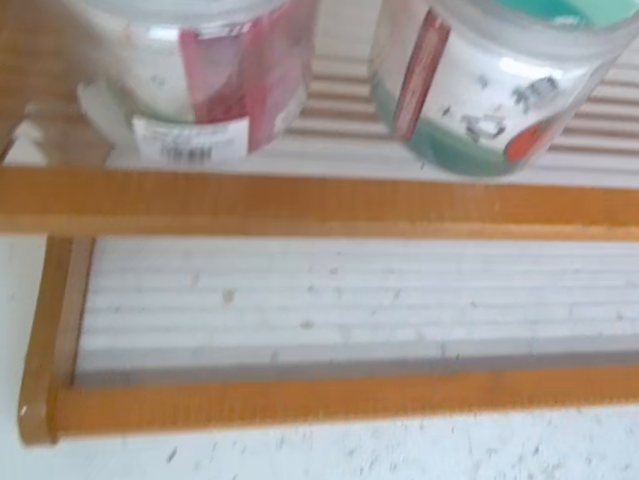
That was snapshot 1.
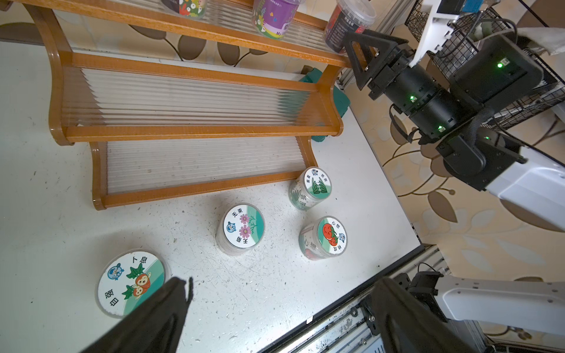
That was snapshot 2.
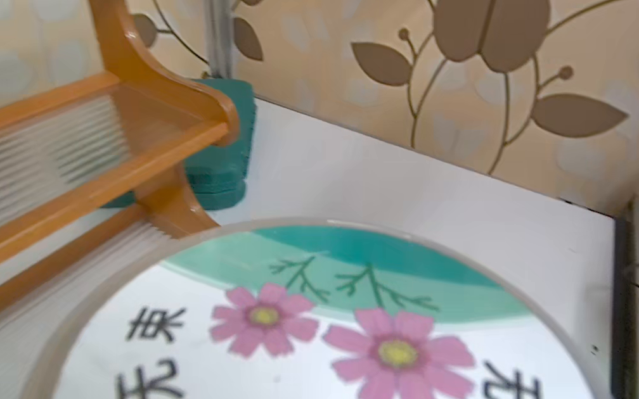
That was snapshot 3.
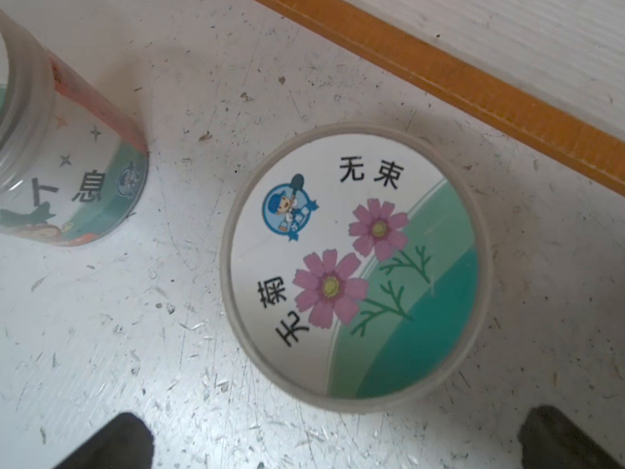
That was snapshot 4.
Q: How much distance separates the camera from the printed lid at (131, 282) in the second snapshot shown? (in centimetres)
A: 27.3
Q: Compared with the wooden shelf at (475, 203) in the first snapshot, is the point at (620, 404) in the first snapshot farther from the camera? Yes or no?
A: yes
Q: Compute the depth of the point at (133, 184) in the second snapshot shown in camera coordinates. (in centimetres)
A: 39.8
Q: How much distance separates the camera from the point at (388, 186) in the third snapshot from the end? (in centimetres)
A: 71.7
